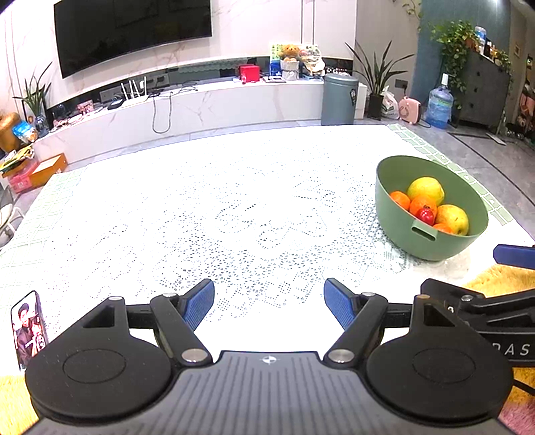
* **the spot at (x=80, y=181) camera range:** 49.9 cm
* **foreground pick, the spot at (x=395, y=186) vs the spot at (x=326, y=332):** the spot at (x=326, y=332)
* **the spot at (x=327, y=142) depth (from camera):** 58.9 cm
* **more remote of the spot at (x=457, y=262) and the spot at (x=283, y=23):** the spot at (x=283, y=23)
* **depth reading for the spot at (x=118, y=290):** 28.2 cm
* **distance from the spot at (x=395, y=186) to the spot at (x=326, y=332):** 27.4 cm
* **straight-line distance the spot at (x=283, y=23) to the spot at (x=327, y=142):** 160.4 cm
